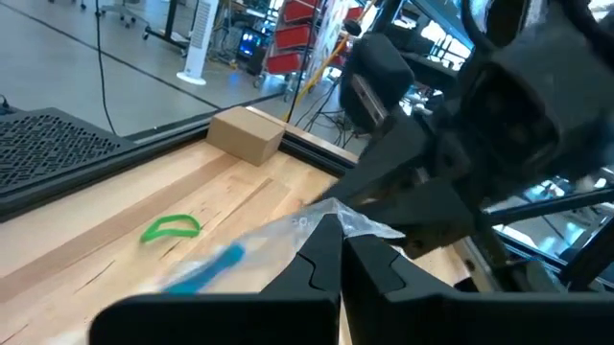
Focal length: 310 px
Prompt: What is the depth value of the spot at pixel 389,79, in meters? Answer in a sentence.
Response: The estimated depth of the spot at pixel 389,79 from the camera is 0.185 m.

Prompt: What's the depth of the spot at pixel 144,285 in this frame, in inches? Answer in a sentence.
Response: The spot at pixel 144,285 has a depth from the camera of 10.5 in.

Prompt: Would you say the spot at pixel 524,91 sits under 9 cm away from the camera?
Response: No

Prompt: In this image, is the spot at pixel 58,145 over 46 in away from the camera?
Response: No

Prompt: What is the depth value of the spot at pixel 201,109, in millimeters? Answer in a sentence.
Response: The estimated depth of the spot at pixel 201,109 from the camera is 2622 mm.

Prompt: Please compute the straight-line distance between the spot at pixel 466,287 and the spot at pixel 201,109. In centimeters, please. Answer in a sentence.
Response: The real-world distance between the spot at pixel 466,287 and the spot at pixel 201,109 is approximately 271.4 cm.

